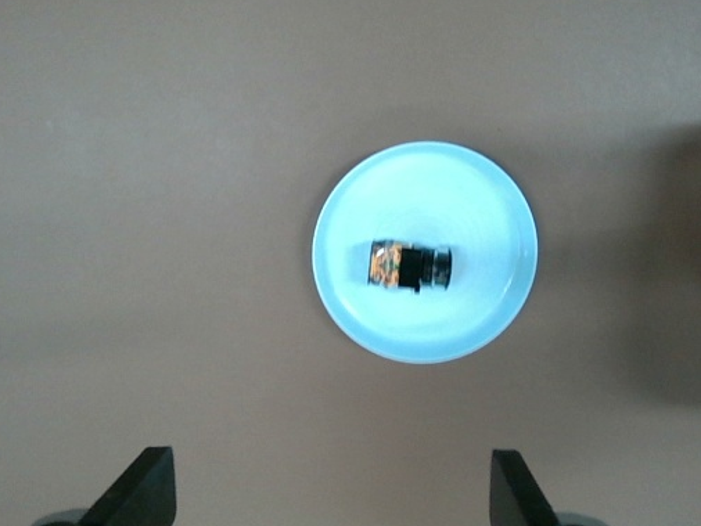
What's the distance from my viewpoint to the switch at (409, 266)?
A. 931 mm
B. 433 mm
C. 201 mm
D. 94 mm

B. 433 mm

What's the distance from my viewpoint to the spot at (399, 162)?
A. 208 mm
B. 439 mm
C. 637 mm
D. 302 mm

B. 439 mm

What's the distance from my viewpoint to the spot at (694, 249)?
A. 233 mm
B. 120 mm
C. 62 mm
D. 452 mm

D. 452 mm

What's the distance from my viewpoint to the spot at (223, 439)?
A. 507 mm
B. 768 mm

A. 507 mm

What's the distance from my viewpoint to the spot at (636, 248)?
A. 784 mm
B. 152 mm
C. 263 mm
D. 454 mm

D. 454 mm

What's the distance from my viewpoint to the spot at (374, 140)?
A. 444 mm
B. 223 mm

A. 444 mm

